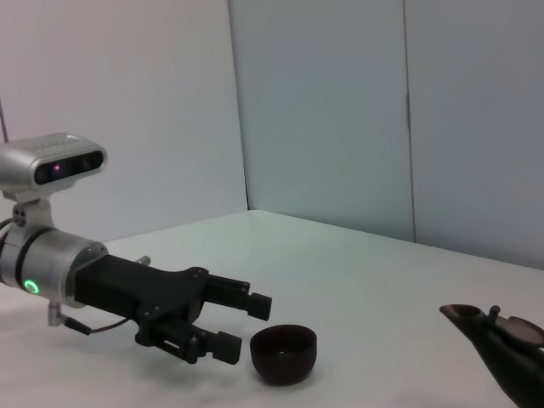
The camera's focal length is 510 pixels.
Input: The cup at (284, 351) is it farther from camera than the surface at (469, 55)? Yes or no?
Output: no
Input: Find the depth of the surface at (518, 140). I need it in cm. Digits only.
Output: 57.9
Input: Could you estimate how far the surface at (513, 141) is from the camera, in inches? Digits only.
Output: 23.0
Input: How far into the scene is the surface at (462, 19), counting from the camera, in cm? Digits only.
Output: 60.0
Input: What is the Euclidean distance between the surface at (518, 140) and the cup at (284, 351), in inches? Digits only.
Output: 14.4
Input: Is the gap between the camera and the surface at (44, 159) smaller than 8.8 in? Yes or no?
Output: no
